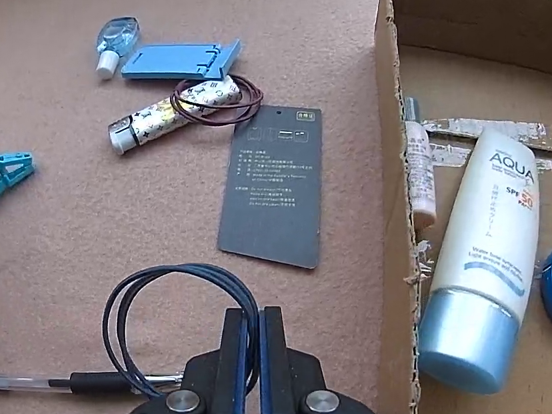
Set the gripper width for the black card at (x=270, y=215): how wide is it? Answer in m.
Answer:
The black card at (x=270, y=215): about 0.049 metres.
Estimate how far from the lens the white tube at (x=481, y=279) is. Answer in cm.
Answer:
Looks like 14.3 centimetres.
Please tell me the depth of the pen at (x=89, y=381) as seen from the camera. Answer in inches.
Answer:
I'd say 6.6 inches.
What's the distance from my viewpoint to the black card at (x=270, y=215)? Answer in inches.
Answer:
About 8.1 inches.
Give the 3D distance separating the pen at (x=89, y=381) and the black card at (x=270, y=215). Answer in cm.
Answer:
About 12.0 centimetres, straight-line.
